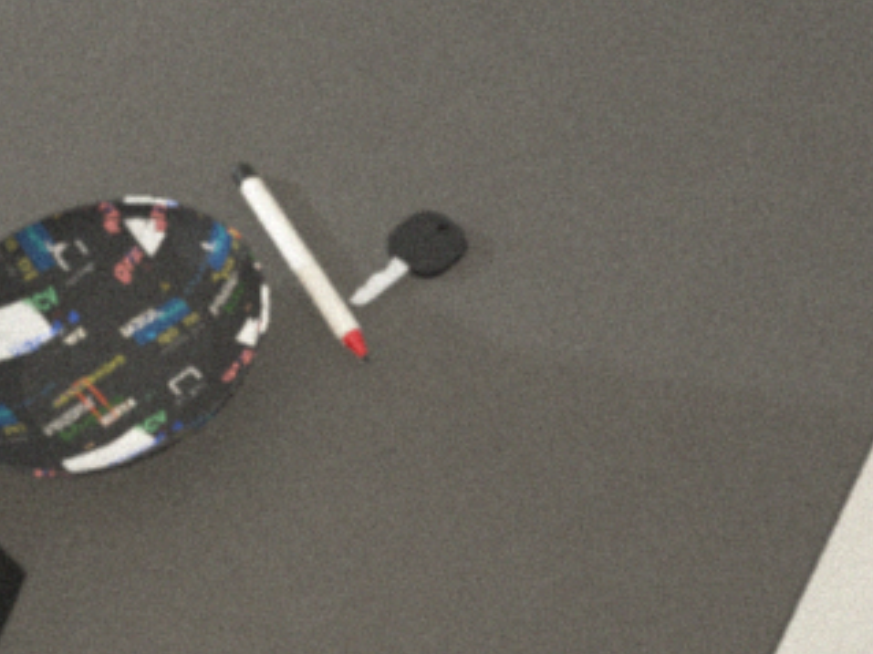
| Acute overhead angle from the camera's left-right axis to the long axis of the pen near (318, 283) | 60 degrees |
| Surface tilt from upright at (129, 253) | 49 degrees |
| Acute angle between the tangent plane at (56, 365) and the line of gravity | 90 degrees |
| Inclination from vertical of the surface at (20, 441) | 50 degrees |
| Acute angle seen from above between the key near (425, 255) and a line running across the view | 46 degrees |
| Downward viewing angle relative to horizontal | 54 degrees |
